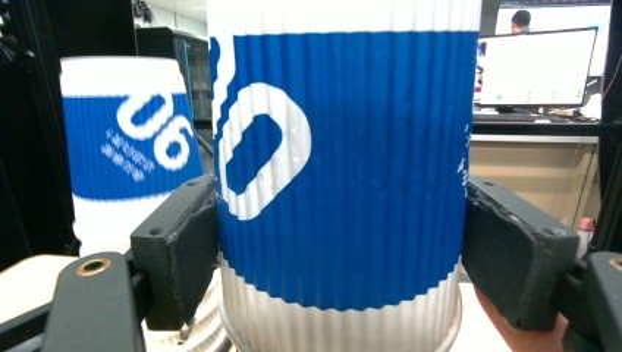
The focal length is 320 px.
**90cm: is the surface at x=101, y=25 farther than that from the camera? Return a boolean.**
true

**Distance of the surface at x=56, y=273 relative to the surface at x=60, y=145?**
Taking depth into account, the surface at x=60, y=145 and the surface at x=56, y=273 are 92cm apart.

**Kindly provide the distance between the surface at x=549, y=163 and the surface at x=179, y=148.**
A straight line from the surface at x=549, y=163 to the surface at x=179, y=148 would be 170cm long.

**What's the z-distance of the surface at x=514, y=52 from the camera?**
Seen from the camera, the surface at x=514, y=52 lies at a depth of 157cm.

